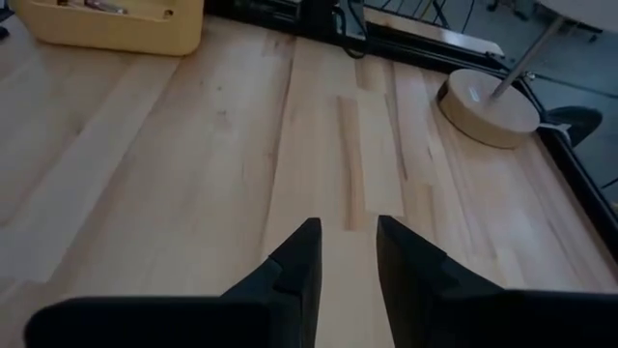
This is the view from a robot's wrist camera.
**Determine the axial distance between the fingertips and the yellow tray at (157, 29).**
Approx. 28.8 centimetres

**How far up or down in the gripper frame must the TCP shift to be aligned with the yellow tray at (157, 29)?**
8.6 centimetres up

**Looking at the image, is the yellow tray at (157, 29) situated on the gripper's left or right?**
Left

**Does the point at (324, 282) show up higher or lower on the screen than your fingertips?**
Lower

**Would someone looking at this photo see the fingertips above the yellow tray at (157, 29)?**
No

